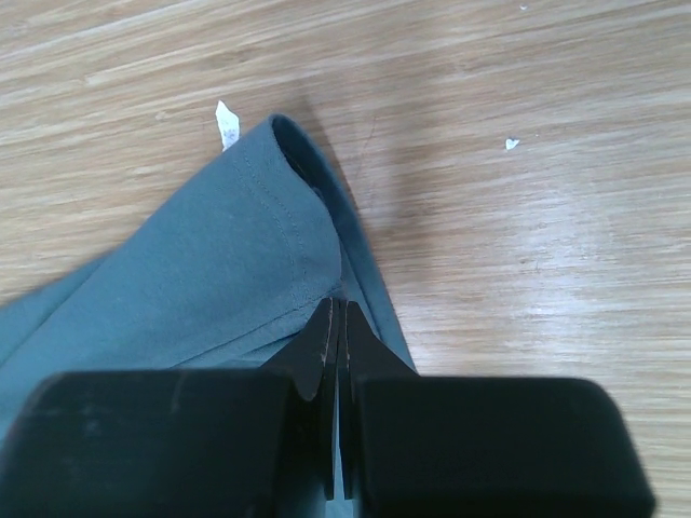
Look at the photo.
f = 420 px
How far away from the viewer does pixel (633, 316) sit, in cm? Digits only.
16.6

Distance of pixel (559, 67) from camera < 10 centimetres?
Nope

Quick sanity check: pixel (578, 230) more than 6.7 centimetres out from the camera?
Yep

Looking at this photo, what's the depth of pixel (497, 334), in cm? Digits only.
18.1

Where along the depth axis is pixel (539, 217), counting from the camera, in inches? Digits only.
6.5

